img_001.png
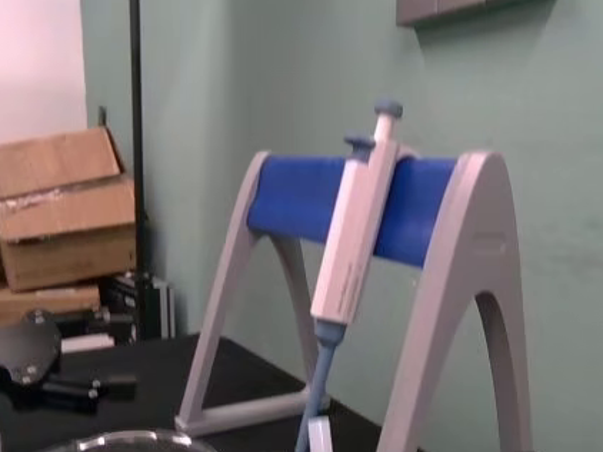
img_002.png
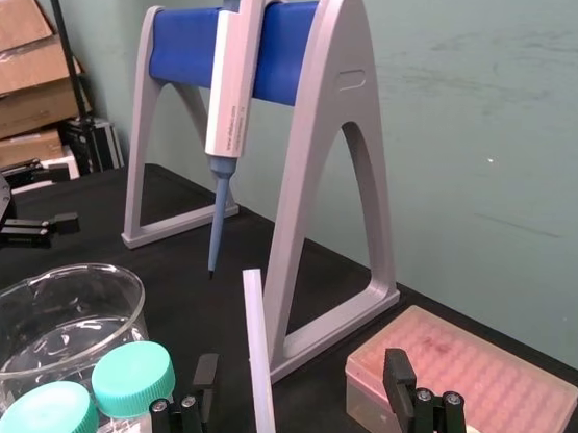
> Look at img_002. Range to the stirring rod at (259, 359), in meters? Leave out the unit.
0.150
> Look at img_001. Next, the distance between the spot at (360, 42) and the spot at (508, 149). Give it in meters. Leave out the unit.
0.378
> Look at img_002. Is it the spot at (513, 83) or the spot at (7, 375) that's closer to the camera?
spot at (7, 375)
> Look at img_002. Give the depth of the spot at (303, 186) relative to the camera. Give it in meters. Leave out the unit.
0.273
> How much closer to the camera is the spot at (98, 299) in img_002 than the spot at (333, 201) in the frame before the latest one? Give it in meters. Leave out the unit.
0.174
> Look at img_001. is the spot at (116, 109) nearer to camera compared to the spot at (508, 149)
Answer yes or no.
no
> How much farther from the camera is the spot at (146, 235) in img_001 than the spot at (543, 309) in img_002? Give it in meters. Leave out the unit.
1.372
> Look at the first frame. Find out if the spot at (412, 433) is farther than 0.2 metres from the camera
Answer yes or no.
yes
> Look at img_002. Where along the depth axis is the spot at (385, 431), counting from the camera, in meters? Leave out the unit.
0.268
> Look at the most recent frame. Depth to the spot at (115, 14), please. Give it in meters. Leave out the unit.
1.325
